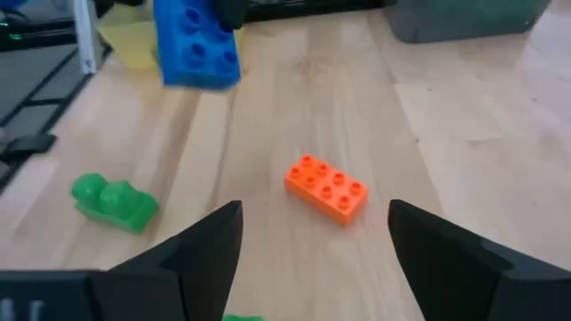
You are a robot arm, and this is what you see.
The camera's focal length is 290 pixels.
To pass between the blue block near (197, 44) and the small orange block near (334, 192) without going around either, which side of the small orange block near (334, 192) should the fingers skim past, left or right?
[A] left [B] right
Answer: [A]
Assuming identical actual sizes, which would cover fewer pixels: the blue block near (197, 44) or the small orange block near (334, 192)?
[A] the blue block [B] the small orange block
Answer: [B]
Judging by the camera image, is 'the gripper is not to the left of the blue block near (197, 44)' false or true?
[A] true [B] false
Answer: [A]
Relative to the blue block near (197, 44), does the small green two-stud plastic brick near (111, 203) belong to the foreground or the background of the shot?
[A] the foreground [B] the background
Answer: [B]
